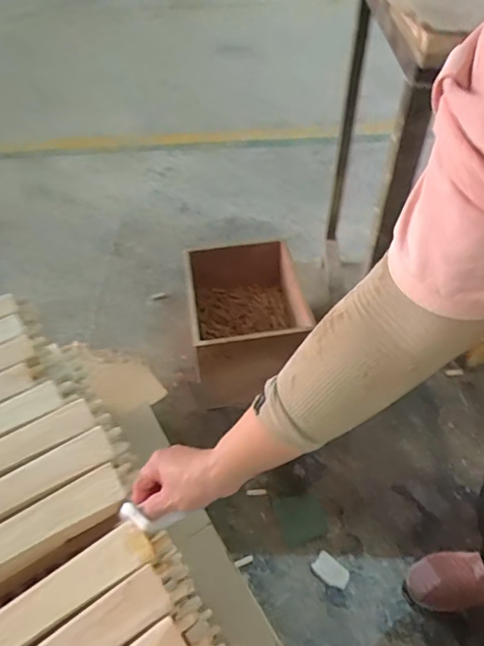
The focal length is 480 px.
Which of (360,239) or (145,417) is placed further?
(360,239)

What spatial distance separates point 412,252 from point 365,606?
2.737ft

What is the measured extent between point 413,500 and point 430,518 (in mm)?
47

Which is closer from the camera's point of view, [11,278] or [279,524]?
[279,524]

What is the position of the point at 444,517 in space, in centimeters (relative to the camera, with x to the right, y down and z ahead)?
(41.3, 39.6, 97.6)

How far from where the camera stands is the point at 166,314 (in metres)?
1.485

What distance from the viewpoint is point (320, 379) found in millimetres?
351

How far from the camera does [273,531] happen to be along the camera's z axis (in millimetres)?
964

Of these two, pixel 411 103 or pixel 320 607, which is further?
pixel 320 607

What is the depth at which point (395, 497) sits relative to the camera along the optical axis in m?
1.022

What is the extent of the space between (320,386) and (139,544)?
0.841 ft

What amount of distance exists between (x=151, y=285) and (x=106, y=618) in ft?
3.855

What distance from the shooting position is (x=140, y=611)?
1.411 feet

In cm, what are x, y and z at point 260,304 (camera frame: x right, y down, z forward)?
(5.1, -5.1, 129.5)

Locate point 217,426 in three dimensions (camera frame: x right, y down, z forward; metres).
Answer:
(-0.059, 0.247, 1.148)

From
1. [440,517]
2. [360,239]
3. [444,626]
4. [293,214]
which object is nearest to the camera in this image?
[444,626]

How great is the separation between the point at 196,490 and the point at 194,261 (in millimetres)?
852

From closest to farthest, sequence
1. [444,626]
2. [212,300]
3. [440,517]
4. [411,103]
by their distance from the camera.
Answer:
[411,103] → [444,626] → [440,517] → [212,300]

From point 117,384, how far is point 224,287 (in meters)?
0.405

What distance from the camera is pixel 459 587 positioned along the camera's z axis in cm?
85.0

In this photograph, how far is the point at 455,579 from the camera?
85.4 centimetres

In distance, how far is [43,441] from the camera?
0.547 m

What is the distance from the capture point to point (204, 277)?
1.275 m
